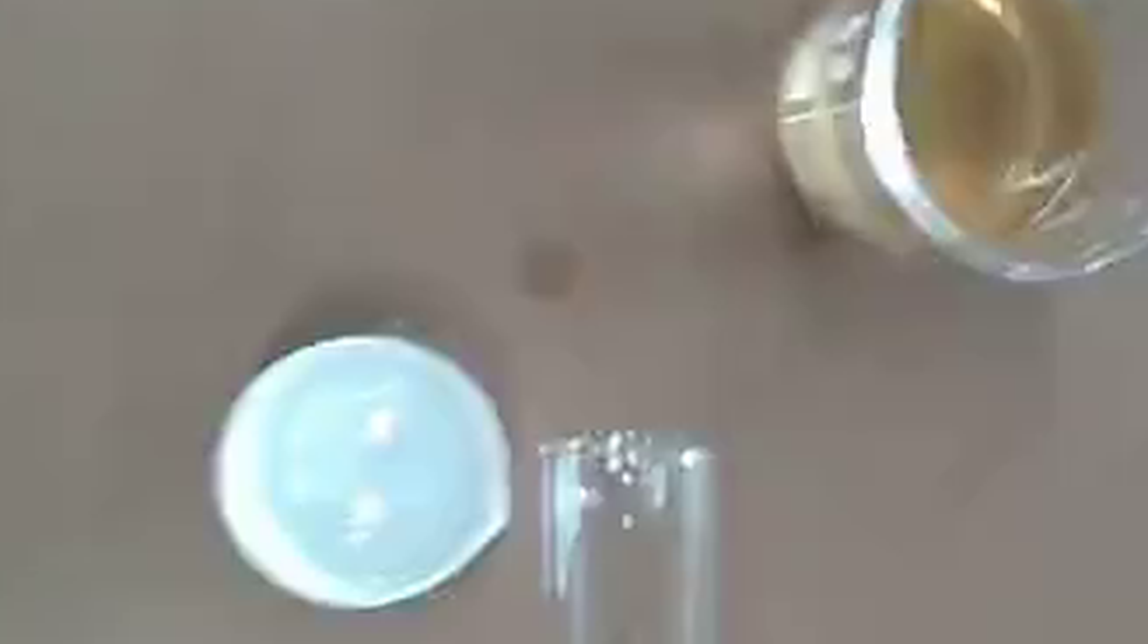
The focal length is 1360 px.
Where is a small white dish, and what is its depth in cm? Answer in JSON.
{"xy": [365, 470], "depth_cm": 33.3}
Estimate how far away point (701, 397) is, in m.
0.37
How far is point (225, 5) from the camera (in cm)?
32.9
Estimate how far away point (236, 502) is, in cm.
32.5
